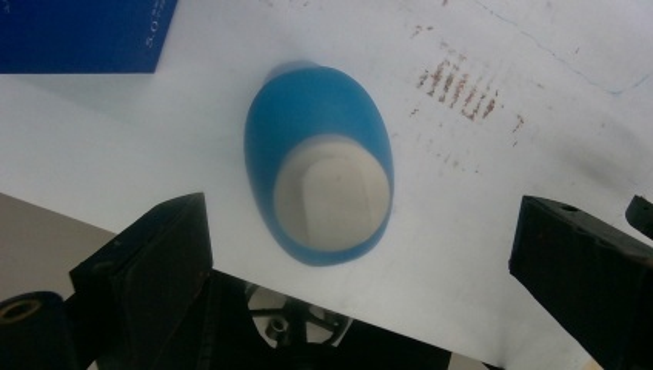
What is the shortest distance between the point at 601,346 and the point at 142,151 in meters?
0.286

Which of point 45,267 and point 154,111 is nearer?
point 154,111

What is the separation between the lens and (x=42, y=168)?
10.11 inches

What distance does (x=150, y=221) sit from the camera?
7.7 cm

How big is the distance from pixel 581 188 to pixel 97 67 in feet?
1.325

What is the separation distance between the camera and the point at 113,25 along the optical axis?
162mm

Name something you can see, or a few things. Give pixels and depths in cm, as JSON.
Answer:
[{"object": "white cap", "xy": [331, 191], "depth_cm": 8.2}, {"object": "box", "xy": [76, 36], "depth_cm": 13.9}]

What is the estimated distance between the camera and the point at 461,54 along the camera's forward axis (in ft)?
0.883

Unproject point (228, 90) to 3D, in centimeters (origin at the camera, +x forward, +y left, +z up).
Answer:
(25.6, 7.5, 7.3)

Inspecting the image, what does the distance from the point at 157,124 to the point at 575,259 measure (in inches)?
10.59

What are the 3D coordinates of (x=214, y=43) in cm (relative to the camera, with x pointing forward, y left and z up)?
(24.5, 8.2, 10.4)

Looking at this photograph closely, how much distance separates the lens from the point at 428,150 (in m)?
0.294

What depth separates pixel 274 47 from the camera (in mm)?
251

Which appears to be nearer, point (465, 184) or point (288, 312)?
point (465, 184)

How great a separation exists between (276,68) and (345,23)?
62 millimetres

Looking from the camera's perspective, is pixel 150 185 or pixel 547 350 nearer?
pixel 150 185

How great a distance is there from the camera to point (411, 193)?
1.004ft

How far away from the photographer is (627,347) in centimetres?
6.3
